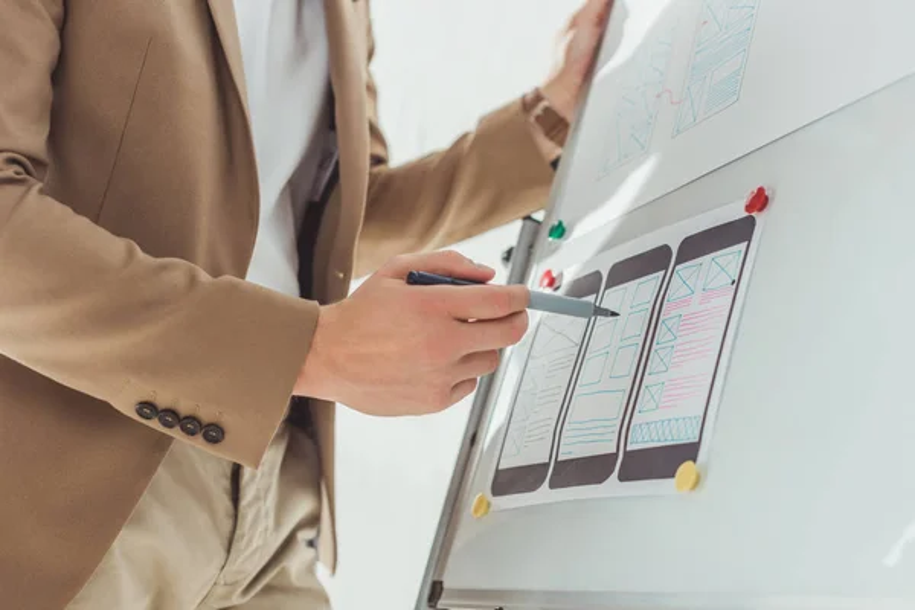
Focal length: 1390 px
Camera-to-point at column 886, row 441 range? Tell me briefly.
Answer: Looks like 75.8 centimeters.
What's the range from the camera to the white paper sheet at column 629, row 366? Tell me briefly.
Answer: Its depth is about 94.2 centimeters.
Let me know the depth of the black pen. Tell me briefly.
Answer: Looks like 91.1 centimeters.
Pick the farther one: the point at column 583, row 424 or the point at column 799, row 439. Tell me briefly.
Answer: It's the point at column 583, row 424.
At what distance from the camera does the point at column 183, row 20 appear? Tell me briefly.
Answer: Depth: 97.6 centimeters.
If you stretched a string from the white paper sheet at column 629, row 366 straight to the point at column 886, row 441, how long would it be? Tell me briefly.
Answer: Approximately 22.1 centimeters.
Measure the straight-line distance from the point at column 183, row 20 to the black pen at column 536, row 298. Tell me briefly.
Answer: Straight line: 31.9 centimeters.
